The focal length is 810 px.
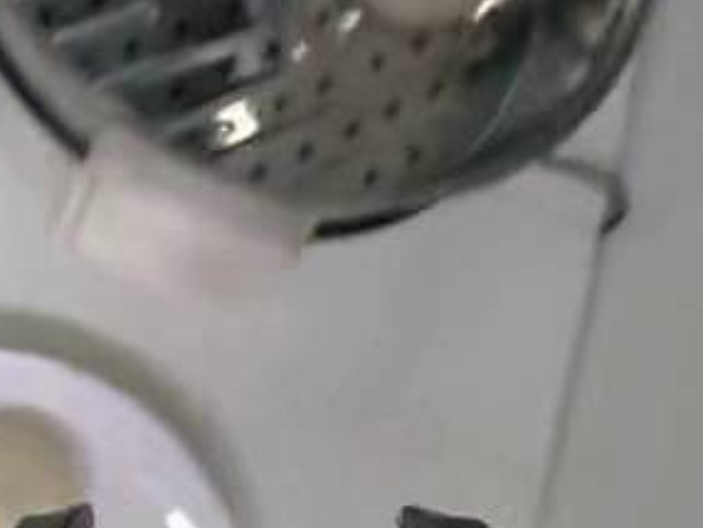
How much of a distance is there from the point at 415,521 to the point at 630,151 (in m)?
0.45

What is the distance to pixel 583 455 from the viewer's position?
55.1cm

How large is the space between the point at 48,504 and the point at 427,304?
0.861 ft

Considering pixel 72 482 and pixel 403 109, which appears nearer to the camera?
pixel 403 109

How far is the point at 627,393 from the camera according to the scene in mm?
555

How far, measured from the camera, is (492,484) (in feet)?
1.74

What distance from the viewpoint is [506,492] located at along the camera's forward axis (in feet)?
1.74

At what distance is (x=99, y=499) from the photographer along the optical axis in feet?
1.39

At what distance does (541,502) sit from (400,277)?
0.566 feet

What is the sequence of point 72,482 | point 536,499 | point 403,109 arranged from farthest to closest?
point 536,499, point 72,482, point 403,109

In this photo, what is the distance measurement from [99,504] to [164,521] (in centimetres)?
3.8

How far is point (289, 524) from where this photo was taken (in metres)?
0.47

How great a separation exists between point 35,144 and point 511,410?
34.0 centimetres

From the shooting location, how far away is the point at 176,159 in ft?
1.03

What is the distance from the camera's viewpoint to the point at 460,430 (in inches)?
20.69

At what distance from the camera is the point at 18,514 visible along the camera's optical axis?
0.40m

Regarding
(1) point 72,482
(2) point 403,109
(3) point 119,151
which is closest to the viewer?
(3) point 119,151

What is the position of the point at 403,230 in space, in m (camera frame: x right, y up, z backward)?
(0.030, 0.020, -0.527)

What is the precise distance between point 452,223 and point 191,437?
21.8 centimetres

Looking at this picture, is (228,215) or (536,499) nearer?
(228,215)

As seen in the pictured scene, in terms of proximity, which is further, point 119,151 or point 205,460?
point 205,460

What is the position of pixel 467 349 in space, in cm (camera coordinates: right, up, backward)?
(7.2, -5.5, -53.5)

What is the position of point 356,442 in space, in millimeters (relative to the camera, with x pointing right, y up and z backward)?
(2, -110, -497)
